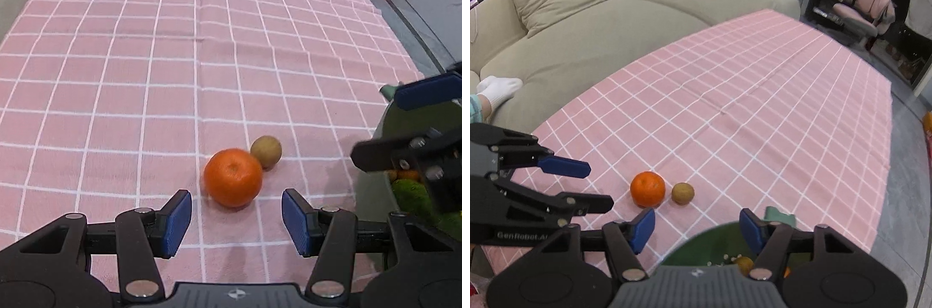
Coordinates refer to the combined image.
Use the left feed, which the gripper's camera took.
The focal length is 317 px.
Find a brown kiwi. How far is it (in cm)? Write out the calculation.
Position in the image: (267, 152)
Endpoints: (257, 138), (277, 162)
Size in pixels = √((277 − 257)² + (162 − 138)²) = 31 px
True size ≈ 2.6 cm
Depth = focal length × true size / size in pixels = 317 × 2.6 / 31 = 26.6 cm
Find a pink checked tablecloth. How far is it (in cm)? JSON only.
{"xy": [192, 30], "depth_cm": 36.3}
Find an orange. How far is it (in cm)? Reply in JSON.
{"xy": [233, 177], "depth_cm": 21.8}
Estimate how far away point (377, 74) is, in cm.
39.6
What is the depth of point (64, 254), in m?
0.069
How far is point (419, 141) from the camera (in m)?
0.128
